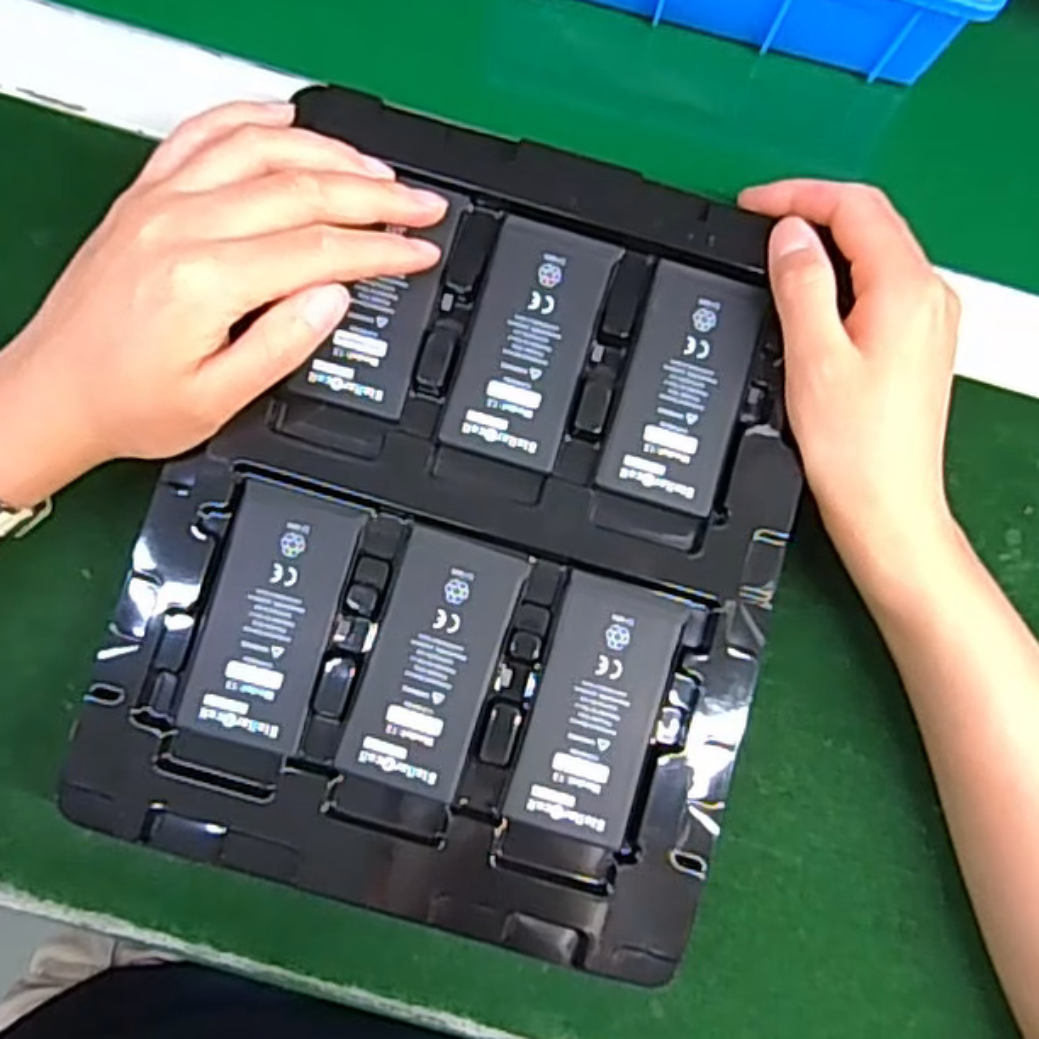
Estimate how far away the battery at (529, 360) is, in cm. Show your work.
Edges: (563, 231), (491, 458)
Physical size ~ 8.7 cm
Size in pixels = sqrt((563 - 491)**2 + (458 - 231)**2) = 238 px
Focal length ~ 980 px
Distance from the camera = focal length * physical size / size in pixels = 980 * 8.7 / 238 = 35.8 cm
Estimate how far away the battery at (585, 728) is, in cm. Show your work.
Edges: (632, 586), (560, 834)
Physical size ~ 9.0 cm
Size in pixels = sqrt((632 - 560)**2 + (834 - 586)**2) = 258 px
Distance from the camera = focal length * physical size / size in pixels = 980 * 9.0 / 258 = 34.2 cm
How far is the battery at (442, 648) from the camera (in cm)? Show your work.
Edges: (471, 542), (392, 786)
Physical size ~ 8.9 cm
Size in pixels = sqrt((471 - 392)**2 + (786 - 542)**2) = 256 px
Distance from the camera = focal length * physical size / size in pixels = 980 * 8.9 / 256 = 34.1 cm
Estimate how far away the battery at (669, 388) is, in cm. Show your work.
Edges: (718, 275), (650, 503)
Physical size ~ 8.6 cm
Size in pixels = sqrt((718 - 650)**2 + (503 - 275)**2) = 238 px
Distance from the camera = focal length * physical size / size in pixels = 980 * 8.6 / 238 = 35.4 cm
